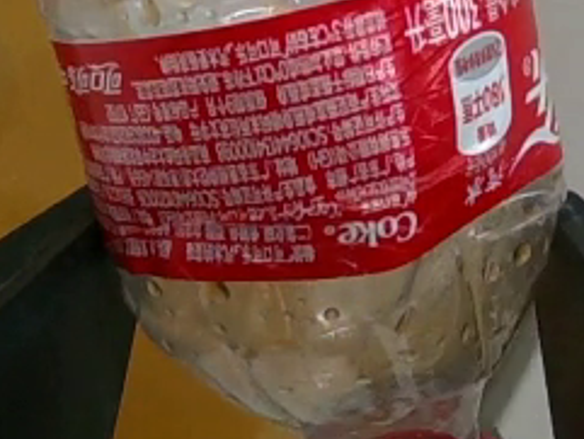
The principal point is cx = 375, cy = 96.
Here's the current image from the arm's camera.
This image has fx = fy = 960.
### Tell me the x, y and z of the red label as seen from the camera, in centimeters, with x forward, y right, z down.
(11.0, -0.7, 0.5)

